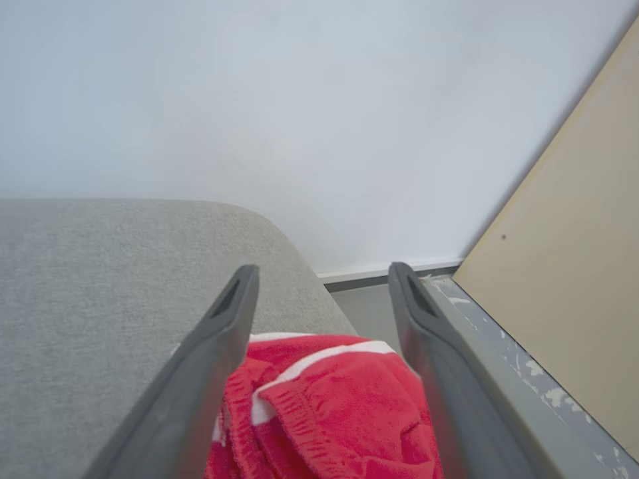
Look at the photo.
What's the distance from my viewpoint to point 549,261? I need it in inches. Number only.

30.2

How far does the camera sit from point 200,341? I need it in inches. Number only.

3.1

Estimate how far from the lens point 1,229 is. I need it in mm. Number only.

235

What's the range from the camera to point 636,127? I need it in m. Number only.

0.627

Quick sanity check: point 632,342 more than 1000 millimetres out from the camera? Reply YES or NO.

NO

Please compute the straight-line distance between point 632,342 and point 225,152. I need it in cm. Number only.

90.1

